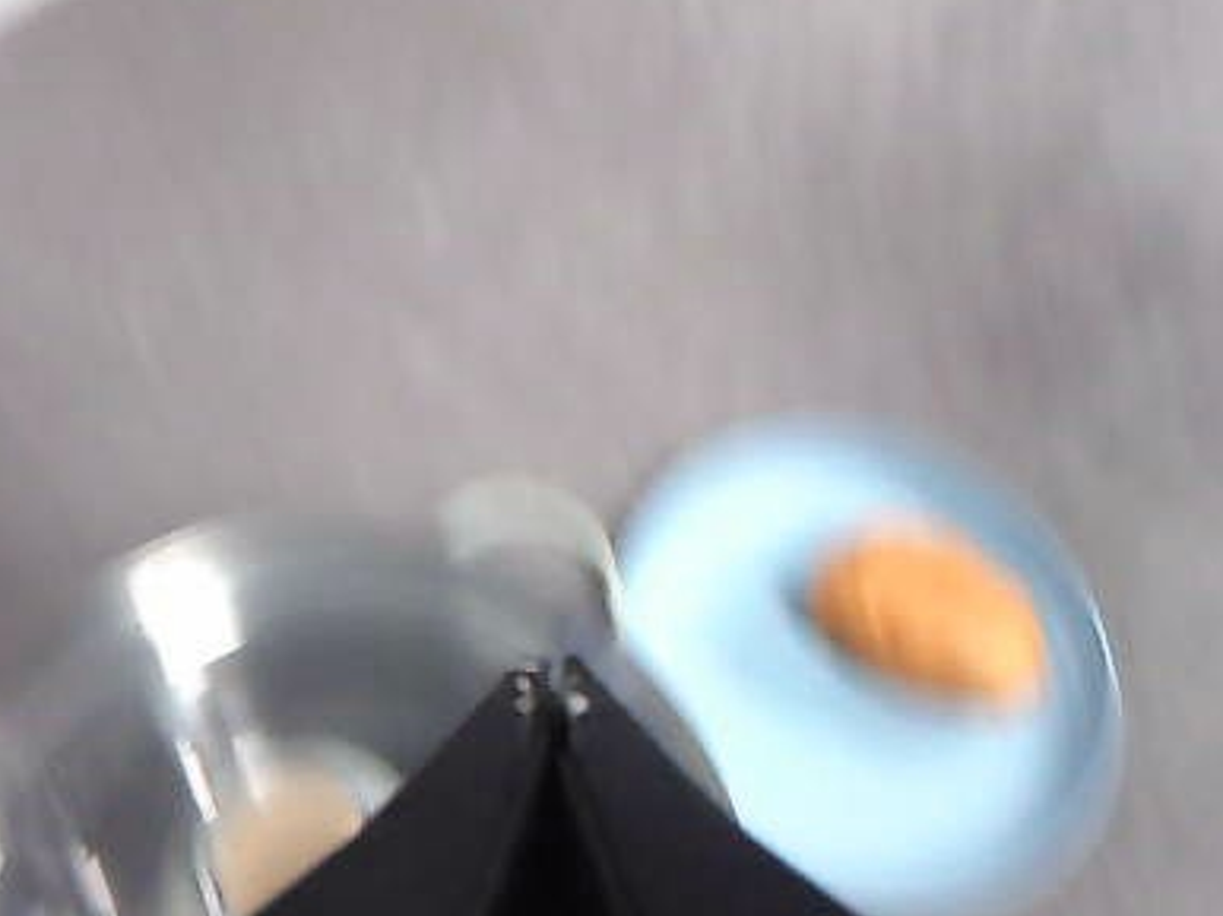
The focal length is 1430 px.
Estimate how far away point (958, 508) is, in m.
0.629
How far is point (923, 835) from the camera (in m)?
0.554
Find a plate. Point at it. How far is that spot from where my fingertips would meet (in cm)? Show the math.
Where the fingertips would meet: at (549, 704), depth ≈ 13.3 cm
Plate: at (929, 809), depth ≈ 56.0 cm
Forward = object depth − fingertip depth = 56.0 − 13.3 = 42.7 cm
Right of the fingertips ≈ 14.7 cm
Down from the fingertips ≈ 12.7 cm
Total distance = √(forward² + right² + down²) = √(42.7² + 14.7² + 12.7²) = 46.9 cm
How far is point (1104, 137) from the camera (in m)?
0.782
